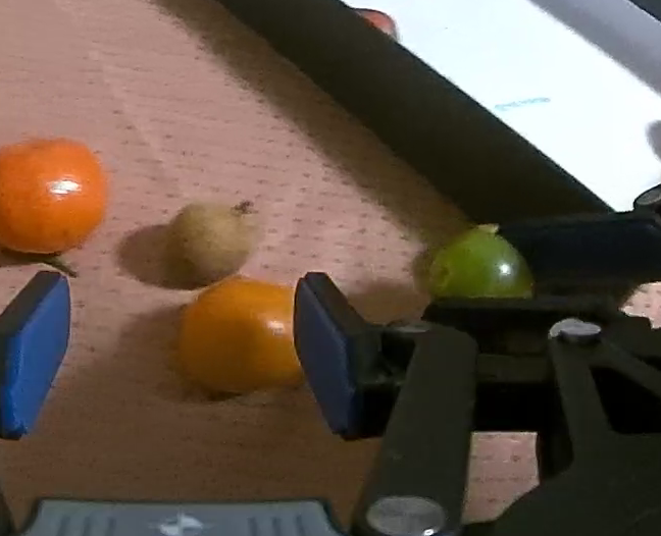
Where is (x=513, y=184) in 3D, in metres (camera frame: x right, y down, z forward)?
(0.060, -0.025, 0.242)

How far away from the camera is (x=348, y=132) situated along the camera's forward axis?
0.926 feet

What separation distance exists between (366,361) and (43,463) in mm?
104

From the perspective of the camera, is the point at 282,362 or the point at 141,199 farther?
the point at 141,199

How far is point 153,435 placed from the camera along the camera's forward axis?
0.19m

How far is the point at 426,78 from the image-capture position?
248 millimetres

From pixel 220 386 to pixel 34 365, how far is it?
8.5cm

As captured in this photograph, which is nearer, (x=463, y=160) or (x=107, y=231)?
(x=107, y=231)

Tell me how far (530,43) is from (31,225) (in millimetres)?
253

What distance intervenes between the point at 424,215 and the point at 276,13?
10.5cm

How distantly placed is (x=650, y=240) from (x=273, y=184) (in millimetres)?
129

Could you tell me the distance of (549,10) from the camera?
37.4 centimetres

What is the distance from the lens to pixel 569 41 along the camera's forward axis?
1.175ft

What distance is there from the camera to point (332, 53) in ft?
0.92

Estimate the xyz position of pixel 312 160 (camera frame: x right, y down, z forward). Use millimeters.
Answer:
(-6, -38, 268)

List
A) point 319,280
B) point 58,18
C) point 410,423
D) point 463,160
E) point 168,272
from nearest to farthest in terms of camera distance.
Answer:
point 410,423 → point 319,280 → point 168,272 → point 463,160 → point 58,18

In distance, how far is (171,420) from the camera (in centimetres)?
19.5

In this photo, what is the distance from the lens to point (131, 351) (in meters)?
0.20

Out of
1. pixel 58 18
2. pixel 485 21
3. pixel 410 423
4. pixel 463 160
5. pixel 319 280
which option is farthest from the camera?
pixel 485 21

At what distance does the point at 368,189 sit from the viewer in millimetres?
265

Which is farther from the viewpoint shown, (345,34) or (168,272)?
(345,34)

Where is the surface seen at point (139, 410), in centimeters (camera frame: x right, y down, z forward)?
(-4.9, 3.8, 19.5)

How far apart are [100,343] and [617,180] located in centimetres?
20.9
